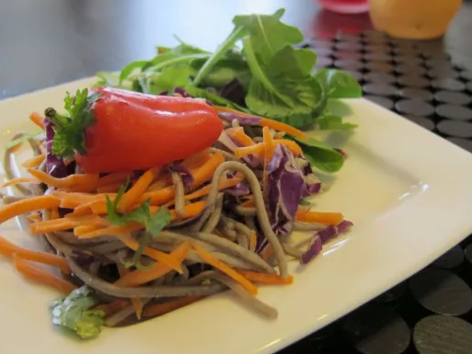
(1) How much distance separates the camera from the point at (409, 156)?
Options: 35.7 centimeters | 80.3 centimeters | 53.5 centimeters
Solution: 35.7 centimeters
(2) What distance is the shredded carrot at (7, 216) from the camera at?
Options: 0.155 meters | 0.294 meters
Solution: 0.294 meters
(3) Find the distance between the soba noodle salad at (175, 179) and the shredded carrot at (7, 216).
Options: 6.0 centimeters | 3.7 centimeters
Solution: 6.0 centimeters
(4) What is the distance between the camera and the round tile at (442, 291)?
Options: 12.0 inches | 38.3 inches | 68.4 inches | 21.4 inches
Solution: 12.0 inches
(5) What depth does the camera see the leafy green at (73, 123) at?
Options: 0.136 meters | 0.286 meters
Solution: 0.286 meters
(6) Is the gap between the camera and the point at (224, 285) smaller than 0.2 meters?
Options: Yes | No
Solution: No
